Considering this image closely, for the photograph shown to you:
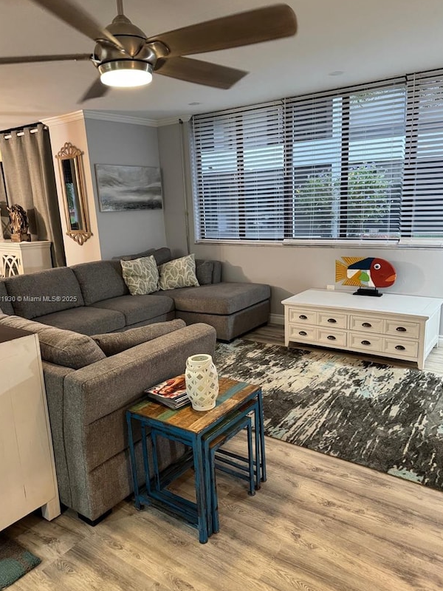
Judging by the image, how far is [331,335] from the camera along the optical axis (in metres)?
3.99

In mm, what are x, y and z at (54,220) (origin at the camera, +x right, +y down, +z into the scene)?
(-2116, -947, 5453)

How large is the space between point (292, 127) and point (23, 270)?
3.62 m

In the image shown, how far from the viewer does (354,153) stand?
14.1 ft

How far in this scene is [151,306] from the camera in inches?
173

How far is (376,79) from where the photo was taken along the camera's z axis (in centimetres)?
400

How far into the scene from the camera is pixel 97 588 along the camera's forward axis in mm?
1651

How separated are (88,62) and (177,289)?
2.51 m

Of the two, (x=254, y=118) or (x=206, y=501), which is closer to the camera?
(x=206, y=501)

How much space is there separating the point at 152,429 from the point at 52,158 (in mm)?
4434

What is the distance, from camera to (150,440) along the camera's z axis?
216 cm

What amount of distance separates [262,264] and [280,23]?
3388 mm

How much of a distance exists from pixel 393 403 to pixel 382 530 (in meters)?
1.25

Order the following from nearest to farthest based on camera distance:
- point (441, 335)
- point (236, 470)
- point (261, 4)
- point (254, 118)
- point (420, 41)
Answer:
point (261, 4) < point (236, 470) < point (420, 41) < point (441, 335) < point (254, 118)

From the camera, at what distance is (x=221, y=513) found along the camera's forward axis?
6.69ft

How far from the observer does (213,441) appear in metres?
1.86

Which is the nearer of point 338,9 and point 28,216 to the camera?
point 338,9

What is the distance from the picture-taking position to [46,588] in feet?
5.43

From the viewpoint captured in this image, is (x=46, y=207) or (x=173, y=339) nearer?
(x=173, y=339)

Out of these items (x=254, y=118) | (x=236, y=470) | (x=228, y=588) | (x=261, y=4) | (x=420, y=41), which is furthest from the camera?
(x=254, y=118)

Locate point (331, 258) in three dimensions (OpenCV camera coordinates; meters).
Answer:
(1.16, -0.39, 4.60)

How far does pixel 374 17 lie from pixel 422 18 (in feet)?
1.02

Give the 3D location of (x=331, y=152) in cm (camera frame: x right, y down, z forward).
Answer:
(112, -146, 443)
